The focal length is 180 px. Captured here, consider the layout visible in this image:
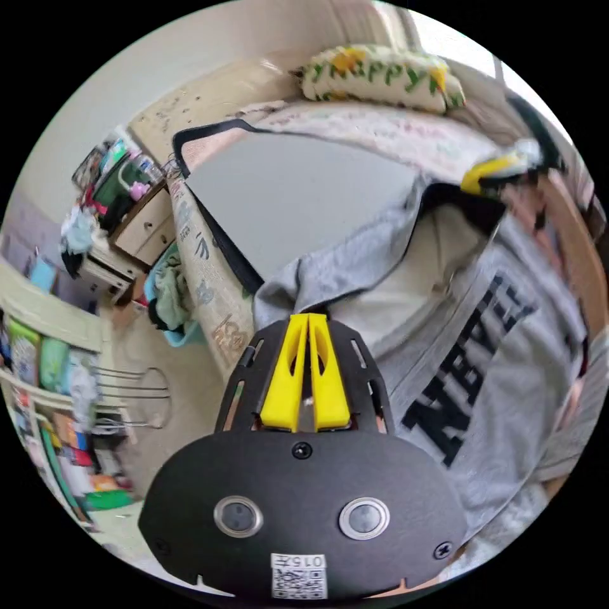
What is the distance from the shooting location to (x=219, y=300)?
32.5 cm

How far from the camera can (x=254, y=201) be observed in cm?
37.1

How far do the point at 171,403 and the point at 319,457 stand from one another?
1159 millimetres

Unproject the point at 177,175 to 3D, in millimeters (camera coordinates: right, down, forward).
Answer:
(-728, -759, 662)

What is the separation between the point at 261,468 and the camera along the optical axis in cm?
3.9

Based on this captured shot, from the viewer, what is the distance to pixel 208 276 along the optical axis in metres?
0.35

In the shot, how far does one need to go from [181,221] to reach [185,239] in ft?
0.43

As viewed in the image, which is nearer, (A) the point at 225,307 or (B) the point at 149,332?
(A) the point at 225,307

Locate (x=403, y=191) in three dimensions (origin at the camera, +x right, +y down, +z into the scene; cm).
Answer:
(18.7, -23.2, 27.3)

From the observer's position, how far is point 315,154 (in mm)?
401

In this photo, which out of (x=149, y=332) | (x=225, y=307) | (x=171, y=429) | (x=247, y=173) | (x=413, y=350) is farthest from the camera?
(x=149, y=332)

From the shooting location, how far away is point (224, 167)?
0.52 metres

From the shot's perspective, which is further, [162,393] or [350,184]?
[162,393]

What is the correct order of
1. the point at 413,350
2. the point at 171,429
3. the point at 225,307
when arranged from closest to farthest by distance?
the point at 413,350
the point at 225,307
the point at 171,429

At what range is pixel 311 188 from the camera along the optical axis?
1.118 feet

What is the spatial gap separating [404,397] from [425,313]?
0.12 metres

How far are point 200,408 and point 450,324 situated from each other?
3.335 ft

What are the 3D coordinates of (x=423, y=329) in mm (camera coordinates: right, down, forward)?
(154, 25, 207)

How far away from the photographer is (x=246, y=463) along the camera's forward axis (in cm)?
4.0

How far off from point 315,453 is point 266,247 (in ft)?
1.03

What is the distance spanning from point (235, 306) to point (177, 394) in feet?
2.91

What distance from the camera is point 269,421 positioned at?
0.196 ft
